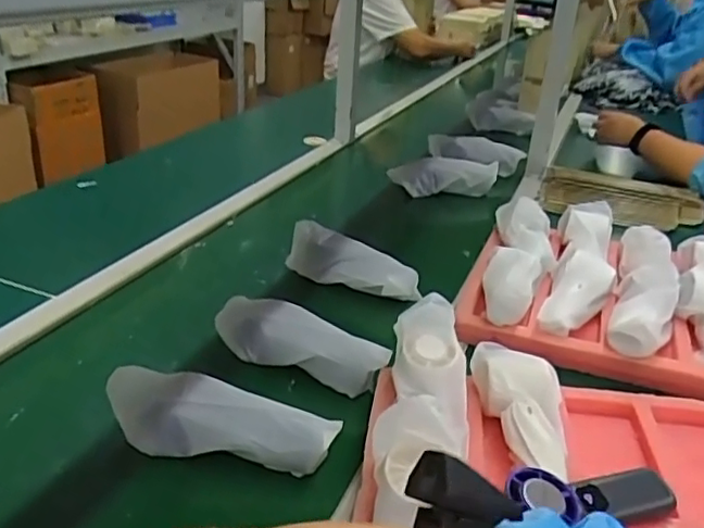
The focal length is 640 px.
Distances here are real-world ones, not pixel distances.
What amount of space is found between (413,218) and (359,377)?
0.575 metres

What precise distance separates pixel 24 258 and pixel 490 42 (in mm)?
2149

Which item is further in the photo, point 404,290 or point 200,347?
point 404,290

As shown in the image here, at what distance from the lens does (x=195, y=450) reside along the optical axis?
55.5 centimetres

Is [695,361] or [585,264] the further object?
[585,264]

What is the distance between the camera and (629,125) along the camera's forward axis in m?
1.377

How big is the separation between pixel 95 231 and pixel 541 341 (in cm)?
72.4

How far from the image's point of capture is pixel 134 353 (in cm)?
69.3

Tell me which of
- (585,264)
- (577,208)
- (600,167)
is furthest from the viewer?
(600,167)

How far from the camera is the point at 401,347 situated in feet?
2.000

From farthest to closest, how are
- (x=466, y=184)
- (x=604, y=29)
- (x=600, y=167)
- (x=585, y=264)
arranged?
(x=604, y=29) > (x=600, y=167) > (x=466, y=184) > (x=585, y=264)

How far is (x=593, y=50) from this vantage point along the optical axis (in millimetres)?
2000

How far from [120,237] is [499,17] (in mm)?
2119

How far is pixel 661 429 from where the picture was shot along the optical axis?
611mm

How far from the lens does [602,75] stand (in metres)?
1.890

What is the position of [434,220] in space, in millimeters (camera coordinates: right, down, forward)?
(150, -81, 1178)

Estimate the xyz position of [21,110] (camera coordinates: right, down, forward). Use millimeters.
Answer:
(-1133, -527, 2201)

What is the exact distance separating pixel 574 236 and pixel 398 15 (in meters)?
1.328

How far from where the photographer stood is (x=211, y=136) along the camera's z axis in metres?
1.406

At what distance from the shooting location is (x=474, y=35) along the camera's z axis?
7.699 ft

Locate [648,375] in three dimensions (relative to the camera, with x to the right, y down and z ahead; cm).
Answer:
(31.7, 11.9, 68.7)

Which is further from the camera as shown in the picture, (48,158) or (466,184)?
(48,158)

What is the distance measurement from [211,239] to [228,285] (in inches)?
5.23
